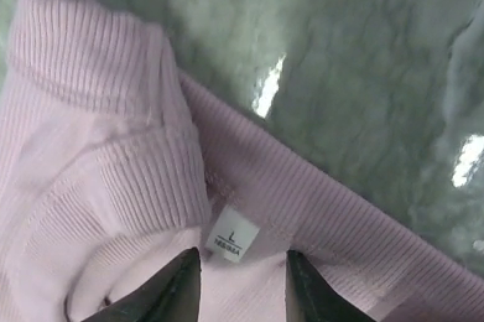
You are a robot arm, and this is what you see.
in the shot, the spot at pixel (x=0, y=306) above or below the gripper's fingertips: below
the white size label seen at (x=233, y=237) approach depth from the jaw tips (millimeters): 8
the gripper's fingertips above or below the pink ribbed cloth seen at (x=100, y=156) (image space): below
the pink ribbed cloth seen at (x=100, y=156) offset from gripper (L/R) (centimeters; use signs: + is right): -3.6
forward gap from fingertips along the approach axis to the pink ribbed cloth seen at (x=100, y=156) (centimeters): 0.9
